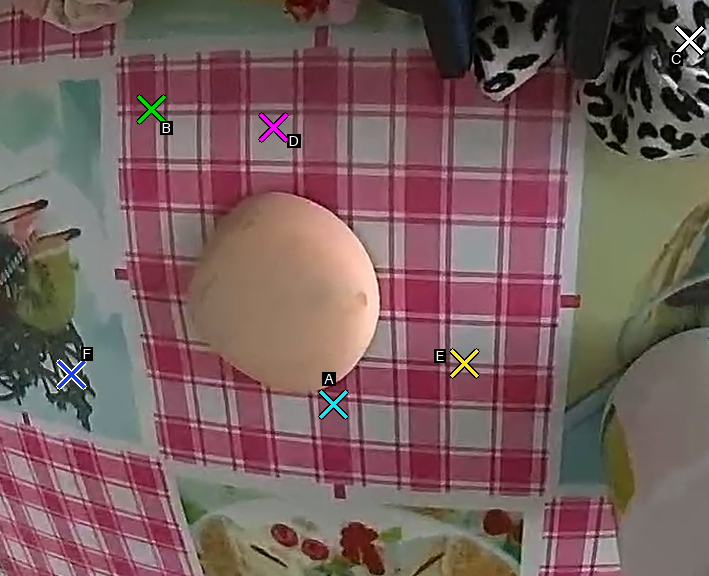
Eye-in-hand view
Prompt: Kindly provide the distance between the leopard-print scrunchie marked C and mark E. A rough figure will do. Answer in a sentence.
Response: I get 4 in.

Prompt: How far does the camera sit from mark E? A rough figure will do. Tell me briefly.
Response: 7 in.

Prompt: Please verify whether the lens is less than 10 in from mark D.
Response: Yes.

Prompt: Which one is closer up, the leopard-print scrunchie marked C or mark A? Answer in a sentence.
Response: It's the leopard-print scrunchie marked C.

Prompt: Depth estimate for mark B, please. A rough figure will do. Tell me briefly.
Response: Somewhere near 7 in.

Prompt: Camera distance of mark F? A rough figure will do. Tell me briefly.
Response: 8 in or so.

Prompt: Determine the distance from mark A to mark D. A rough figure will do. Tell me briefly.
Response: About 3 in.

